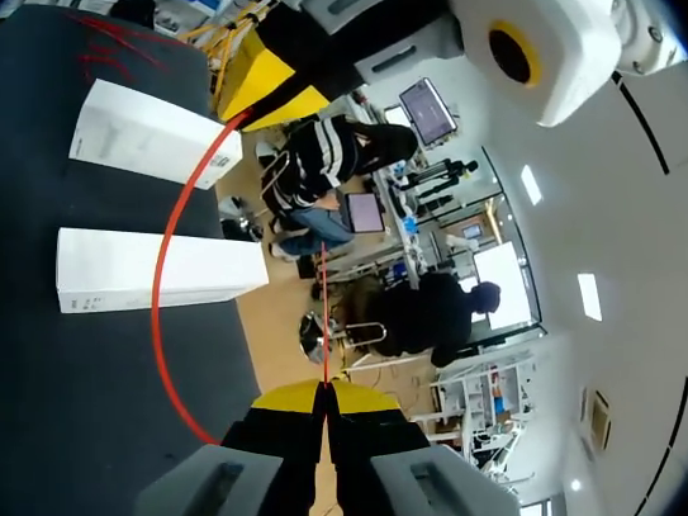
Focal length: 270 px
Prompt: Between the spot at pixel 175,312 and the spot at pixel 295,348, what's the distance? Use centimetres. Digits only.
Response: 137.3

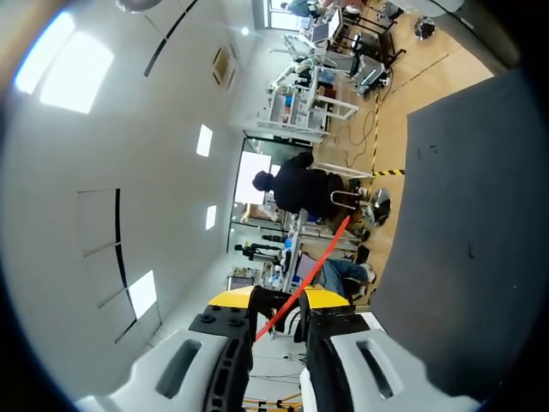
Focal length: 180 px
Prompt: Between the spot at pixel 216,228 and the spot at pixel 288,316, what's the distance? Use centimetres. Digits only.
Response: 451.7

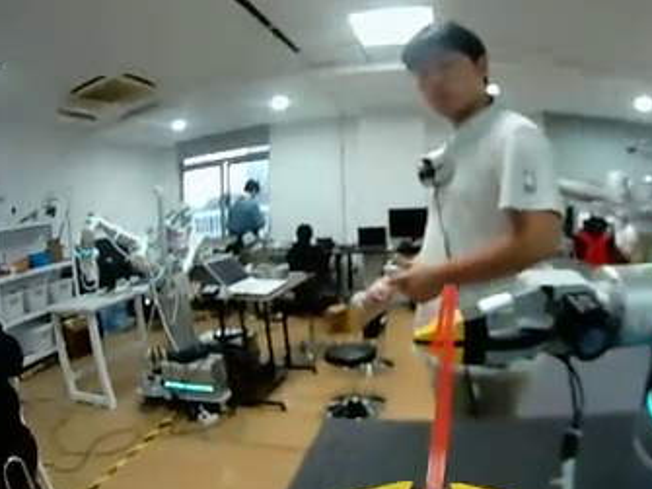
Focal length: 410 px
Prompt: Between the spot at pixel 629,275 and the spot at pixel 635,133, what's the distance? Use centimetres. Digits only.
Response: 519.8

